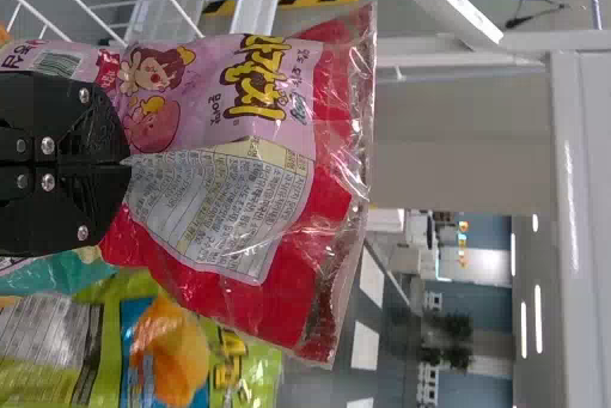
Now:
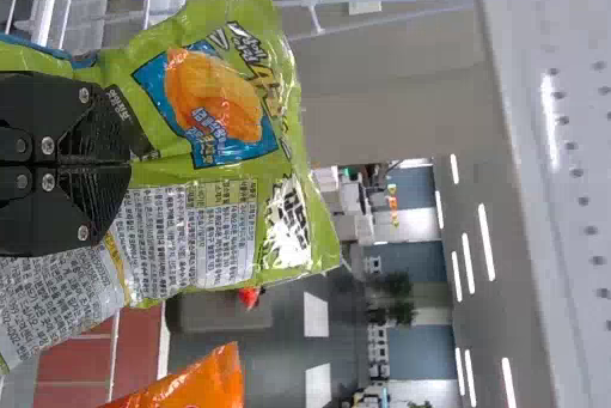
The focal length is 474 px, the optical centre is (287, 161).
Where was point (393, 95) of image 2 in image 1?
[471, 148]
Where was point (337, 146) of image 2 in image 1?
[402, 189]
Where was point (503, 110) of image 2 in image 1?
[562, 326]
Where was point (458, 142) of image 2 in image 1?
[538, 203]
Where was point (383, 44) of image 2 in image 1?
[466, 96]
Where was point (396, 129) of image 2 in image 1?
[471, 182]
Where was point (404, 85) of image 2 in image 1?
[484, 141]
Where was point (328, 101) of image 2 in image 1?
[401, 146]
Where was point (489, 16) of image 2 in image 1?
[561, 203]
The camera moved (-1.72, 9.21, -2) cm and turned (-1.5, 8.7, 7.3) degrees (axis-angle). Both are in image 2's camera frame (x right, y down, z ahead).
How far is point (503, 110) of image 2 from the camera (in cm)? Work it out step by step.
Match in image 1: (562, 326)
Lens distortion: small
Without the rotation = (562, 326) rotated by (1.5, -8.7, -7.3) degrees = (487, 272)
Parallax in y = 272 - 110 = 162 px
Pixels from centre = 272 - 161 = 111 px
Depth = (focal length · move down - pixels from centre · move ahead) / parallax = (474 · 9.21 - 111 · (-2)) / 162 = (4365.54 - (-222)) / 162 = 4587.54 / 162 = 28.3 cm
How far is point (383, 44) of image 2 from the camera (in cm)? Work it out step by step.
Match in image 1: (466, 96)
Lens distortion: small
Without the rotation = (466, 96) rotated by (1.5, -8.7, -7.3) degrees = (378, 69)
Parallax in y = 69 - 44 = 25 px
Pixels from centre = 69 - 161 = -92 px
Depth = (focal length · move down - pixels from centre · move ahead) / parallax = (474 · 9.21 - (-92) · (-2)) / 25 = (4365.54 - 184) / 25 = 4181.54 / 25 = 167.3 cm
